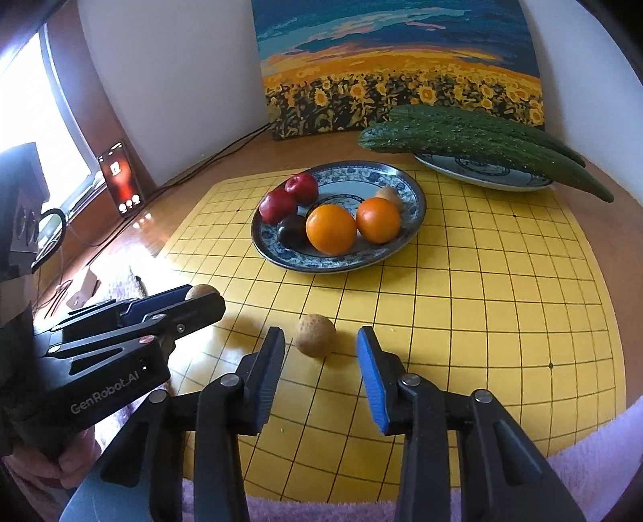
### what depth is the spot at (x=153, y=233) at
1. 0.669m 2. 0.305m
2

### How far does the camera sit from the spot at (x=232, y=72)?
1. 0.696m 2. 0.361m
2

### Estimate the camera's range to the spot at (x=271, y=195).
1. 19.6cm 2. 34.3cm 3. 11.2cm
1

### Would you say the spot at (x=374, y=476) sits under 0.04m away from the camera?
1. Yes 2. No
2

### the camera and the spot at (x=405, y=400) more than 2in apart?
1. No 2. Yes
2

